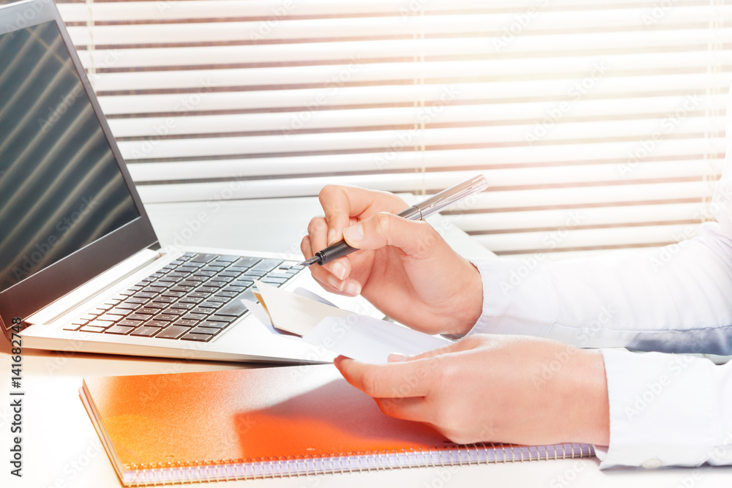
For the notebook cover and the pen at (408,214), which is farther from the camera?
The pen.
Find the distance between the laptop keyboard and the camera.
Approx. 60.5 centimetres.
